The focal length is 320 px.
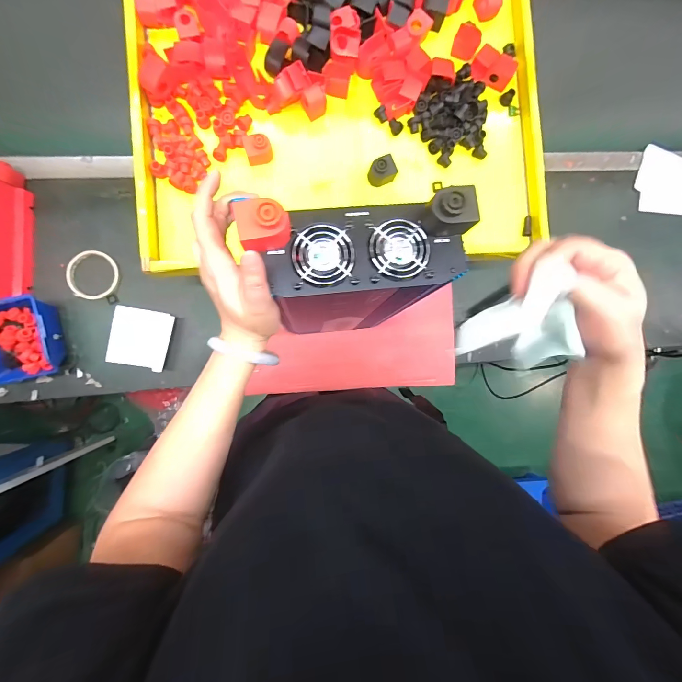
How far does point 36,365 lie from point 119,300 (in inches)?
6.45

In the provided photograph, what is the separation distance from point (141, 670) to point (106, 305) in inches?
23.40

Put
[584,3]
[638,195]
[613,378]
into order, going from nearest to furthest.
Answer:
[613,378], [638,195], [584,3]

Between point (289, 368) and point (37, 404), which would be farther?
point (37, 404)

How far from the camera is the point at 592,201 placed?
637 millimetres

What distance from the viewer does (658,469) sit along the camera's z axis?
1.533 metres

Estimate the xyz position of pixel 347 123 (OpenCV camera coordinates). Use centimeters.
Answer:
(1.1, -35.7, 51.7)

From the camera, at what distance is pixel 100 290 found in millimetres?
577

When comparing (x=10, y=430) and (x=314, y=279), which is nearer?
(x=314, y=279)

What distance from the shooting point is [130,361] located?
56.2cm

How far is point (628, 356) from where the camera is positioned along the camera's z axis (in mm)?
254

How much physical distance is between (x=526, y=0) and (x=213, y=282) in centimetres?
67.4

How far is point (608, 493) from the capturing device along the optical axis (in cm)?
29.7

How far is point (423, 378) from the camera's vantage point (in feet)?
2.109

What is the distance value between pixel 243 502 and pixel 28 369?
0.546 metres

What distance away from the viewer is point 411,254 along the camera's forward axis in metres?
0.283

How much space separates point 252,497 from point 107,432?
4.506 ft

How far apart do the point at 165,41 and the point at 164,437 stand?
0.578 metres

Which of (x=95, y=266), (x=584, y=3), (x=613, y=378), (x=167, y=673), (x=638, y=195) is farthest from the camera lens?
(x=584, y=3)

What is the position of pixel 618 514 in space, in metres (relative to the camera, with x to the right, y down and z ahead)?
(0.257, 0.161, 0.293)

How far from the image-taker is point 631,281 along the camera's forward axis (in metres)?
0.228

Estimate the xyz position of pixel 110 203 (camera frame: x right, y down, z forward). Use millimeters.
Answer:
(-416, -248, 570)

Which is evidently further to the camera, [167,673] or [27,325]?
[27,325]
